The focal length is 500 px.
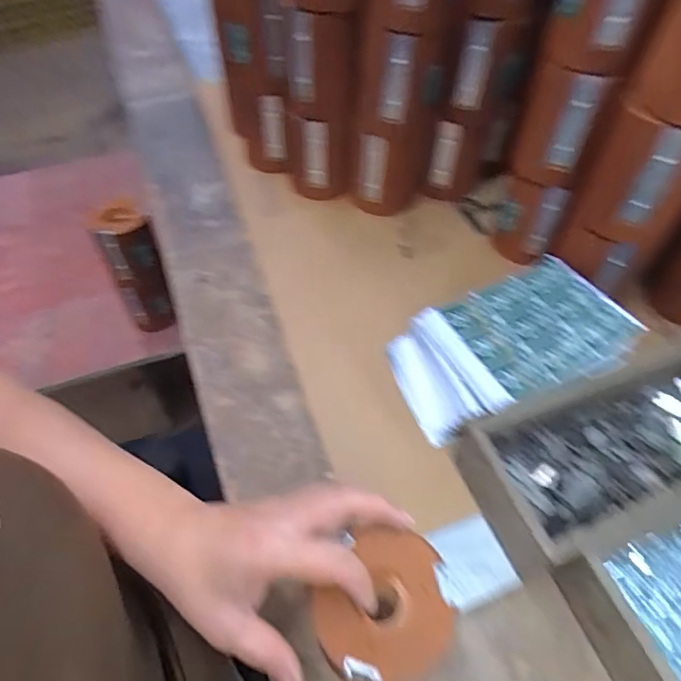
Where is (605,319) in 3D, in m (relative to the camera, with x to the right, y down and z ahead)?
(0.222, -0.018, 0.419)

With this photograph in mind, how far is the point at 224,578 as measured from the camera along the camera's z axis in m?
0.259

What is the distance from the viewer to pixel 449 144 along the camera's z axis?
0.555 metres

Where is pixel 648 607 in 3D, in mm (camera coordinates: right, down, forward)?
(204, 176, 330)

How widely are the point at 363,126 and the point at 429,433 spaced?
1.074 ft

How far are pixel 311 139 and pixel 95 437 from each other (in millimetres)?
385

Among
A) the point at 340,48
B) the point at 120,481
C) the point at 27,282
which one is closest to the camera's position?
the point at 120,481

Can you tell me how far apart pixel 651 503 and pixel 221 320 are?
0.398 meters

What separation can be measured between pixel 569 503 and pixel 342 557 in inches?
7.48

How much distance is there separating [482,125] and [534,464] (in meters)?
0.368

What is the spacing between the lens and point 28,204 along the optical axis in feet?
3.240

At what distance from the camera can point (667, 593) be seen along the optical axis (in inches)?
13.28

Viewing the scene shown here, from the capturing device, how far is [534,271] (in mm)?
464

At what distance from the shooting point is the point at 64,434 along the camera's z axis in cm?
32.0

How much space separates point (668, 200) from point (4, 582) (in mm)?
488

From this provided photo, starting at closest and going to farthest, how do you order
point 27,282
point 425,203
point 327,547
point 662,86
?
point 327,547
point 662,86
point 425,203
point 27,282

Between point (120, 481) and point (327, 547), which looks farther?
point (120, 481)

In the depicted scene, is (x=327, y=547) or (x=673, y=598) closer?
(x=327, y=547)

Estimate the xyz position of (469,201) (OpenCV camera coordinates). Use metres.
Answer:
(0.160, -0.173, 0.618)

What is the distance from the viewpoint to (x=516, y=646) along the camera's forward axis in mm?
335

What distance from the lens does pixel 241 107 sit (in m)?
0.618

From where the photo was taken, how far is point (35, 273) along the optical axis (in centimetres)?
88.6

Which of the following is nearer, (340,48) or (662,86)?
(662,86)
